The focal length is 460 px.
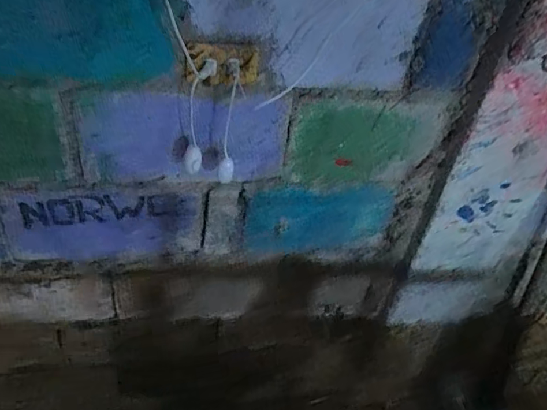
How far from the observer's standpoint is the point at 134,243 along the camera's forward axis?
99.5cm

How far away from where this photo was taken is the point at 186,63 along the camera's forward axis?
2.451ft

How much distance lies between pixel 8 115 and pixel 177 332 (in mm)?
713

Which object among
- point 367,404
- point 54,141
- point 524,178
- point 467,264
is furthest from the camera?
point 367,404

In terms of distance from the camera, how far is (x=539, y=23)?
766 millimetres

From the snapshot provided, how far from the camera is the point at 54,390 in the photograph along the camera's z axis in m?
1.266

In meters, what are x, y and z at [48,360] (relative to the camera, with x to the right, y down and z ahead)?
(-0.592, 0.408, 1.187)

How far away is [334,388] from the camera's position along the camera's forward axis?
1.453m

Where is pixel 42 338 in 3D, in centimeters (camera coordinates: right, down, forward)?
(-57.9, 33.5, 112.9)

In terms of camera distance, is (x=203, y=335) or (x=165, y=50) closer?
(x=165, y=50)

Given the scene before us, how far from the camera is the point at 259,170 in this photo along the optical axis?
94.1 centimetres

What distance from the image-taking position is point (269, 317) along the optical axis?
126.6 centimetres

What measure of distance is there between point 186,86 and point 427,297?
851 mm

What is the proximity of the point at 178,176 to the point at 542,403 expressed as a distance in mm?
1403

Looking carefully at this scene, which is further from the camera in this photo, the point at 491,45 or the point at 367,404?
the point at 367,404

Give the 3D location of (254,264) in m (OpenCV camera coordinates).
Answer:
(-0.048, 0.147, 1.125)

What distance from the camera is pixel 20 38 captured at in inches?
27.46

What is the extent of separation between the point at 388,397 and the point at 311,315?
42.3cm

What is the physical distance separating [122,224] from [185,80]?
0.355 meters

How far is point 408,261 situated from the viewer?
117.2 cm

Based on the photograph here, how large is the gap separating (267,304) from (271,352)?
0.705ft

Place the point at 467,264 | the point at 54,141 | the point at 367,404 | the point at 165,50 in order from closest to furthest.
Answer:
the point at 165,50 → the point at 54,141 → the point at 467,264 → the point at 367,404

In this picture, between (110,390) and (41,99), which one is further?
(110,390)
